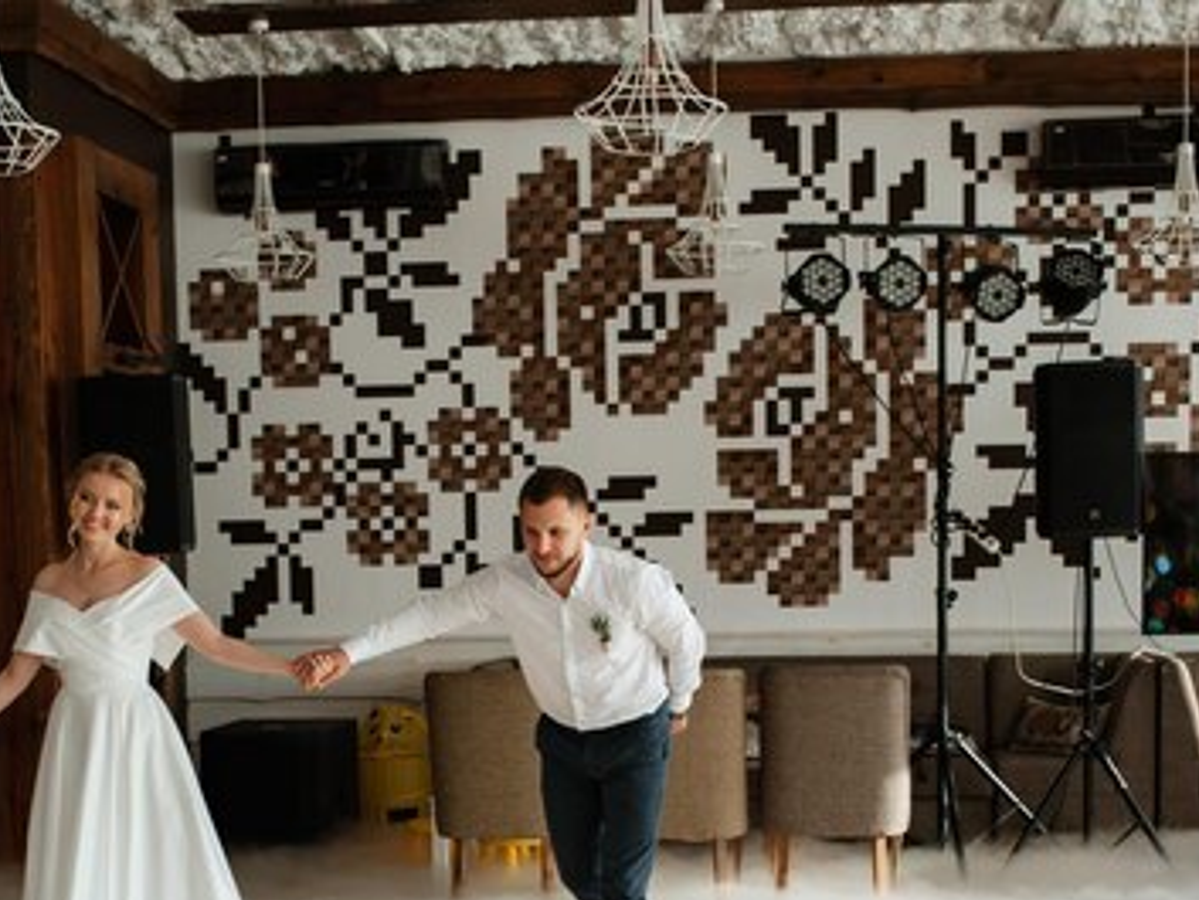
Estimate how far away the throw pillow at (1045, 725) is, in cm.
767.6
